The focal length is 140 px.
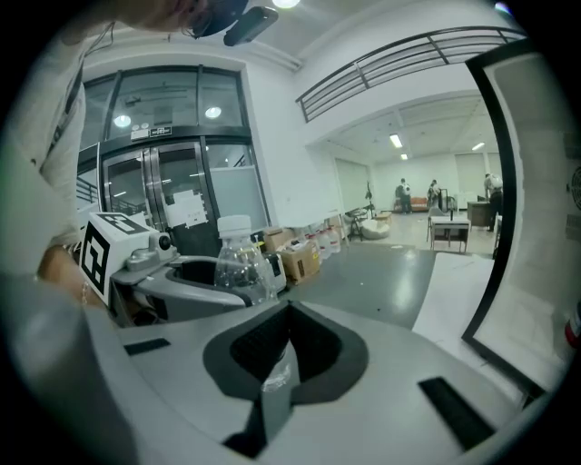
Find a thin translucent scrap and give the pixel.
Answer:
[275, 380]

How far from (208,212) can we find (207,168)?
2.294 ft

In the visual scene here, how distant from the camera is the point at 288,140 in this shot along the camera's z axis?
8.291ft

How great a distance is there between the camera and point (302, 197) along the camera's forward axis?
284.3cm

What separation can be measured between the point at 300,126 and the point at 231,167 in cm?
191.4

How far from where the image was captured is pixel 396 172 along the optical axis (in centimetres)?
518.2

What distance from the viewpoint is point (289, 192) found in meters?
2.601

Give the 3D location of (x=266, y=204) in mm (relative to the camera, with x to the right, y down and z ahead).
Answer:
(-512, -551, 2565)

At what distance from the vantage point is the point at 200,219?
185.9 cm

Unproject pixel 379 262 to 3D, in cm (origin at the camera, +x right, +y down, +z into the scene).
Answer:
(135.1, 45.9, 189.8)

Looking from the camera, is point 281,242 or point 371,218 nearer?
point 281,242

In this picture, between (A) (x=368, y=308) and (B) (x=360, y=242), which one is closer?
(A) (x=368, y=308)

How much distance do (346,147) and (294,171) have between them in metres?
2.619

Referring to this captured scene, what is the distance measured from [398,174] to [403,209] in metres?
1.658

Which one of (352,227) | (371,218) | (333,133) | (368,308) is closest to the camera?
(368,308)

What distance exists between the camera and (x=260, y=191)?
2.535 metres

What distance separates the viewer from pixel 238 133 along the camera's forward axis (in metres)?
2.073

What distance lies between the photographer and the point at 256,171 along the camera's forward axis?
96.22 inches
